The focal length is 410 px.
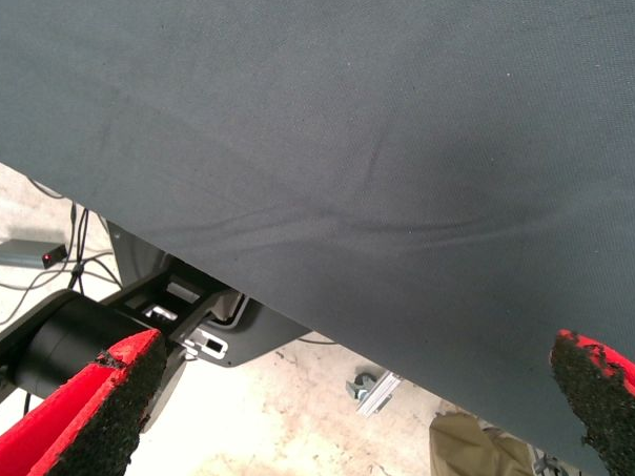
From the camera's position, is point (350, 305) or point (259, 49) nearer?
point (259, 49)

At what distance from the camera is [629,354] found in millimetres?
196

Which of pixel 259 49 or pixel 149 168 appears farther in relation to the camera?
pixel 149 168

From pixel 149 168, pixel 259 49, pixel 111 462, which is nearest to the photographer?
pixel 111 462

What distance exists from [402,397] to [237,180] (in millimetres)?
1181

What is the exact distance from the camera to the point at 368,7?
0.16 m

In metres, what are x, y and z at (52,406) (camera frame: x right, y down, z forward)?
(-0.045, 0.028, 0.069)

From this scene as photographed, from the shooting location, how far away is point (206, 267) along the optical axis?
0.677 feet

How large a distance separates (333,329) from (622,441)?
0.15m

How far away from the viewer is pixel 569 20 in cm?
15.0

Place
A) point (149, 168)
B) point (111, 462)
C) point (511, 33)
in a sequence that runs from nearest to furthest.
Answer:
point (111, 462), point (511, 33), point (149, 168)

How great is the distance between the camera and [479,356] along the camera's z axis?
0.20m

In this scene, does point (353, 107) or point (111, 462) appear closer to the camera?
point (111, 462)

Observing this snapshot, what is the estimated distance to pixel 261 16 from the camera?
0.17 meters

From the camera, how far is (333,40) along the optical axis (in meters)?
0.17

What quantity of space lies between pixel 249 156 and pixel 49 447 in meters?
0.14

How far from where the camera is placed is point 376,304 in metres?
0.20

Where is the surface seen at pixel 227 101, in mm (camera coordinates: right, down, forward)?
(-41, -62, 184)

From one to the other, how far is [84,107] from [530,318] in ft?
0.79

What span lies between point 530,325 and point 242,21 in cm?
19.2

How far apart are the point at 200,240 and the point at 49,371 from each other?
0.638ft

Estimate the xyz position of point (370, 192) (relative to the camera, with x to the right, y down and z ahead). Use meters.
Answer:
(0.025, -0.021, 0.186)

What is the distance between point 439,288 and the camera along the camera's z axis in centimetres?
19.3
